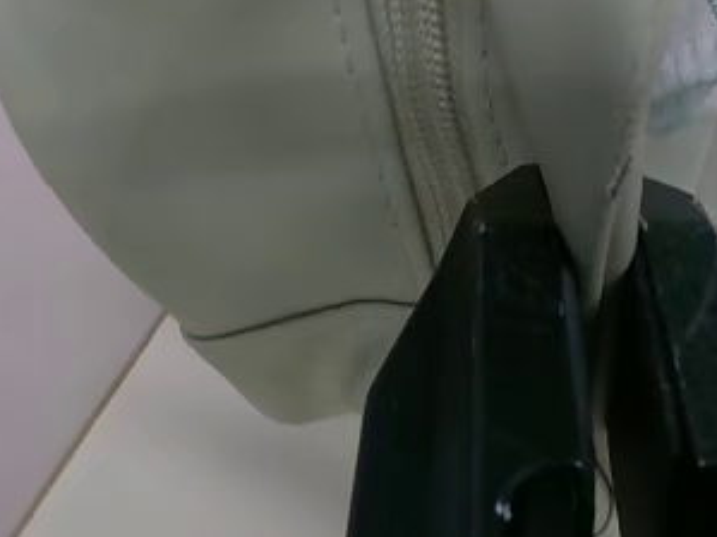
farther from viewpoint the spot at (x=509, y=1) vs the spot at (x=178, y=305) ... The spot at (x=178, y=305).
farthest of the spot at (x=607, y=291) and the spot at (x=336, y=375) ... The spot at (x=336, y=375).
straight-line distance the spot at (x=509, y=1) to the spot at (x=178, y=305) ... 77 millimeters.
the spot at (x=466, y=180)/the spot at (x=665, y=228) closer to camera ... The spot at (x=665, y=228).
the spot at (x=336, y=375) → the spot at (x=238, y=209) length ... 41 millimeters.
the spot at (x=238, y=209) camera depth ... 118 millimeters.
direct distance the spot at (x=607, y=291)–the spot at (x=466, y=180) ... 35 millimeters.
